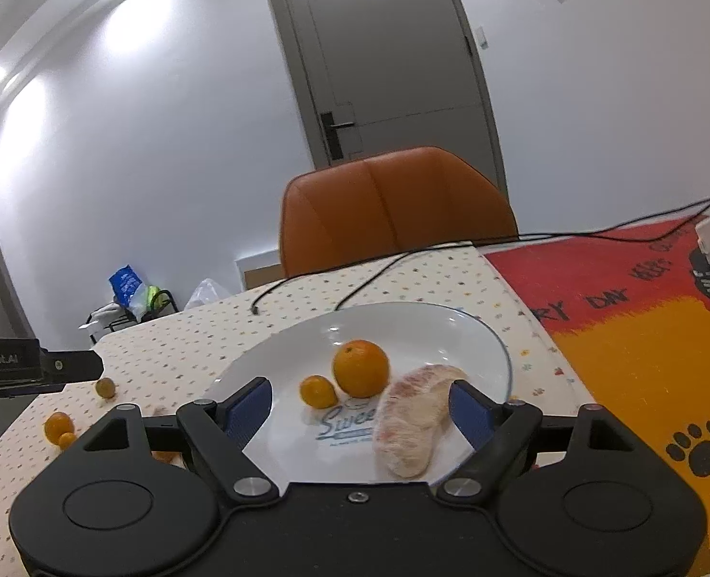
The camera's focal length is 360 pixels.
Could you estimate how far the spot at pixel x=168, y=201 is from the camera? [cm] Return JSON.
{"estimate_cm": 170.6}
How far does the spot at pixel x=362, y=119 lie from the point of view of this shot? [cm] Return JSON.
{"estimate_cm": 154.2}
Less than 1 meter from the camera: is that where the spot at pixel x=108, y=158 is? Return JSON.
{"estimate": false}
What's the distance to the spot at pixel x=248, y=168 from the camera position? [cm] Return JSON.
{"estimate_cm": 164.5}
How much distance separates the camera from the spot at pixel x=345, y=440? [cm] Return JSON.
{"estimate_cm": 21.6}
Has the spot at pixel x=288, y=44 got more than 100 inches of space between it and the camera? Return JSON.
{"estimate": false}
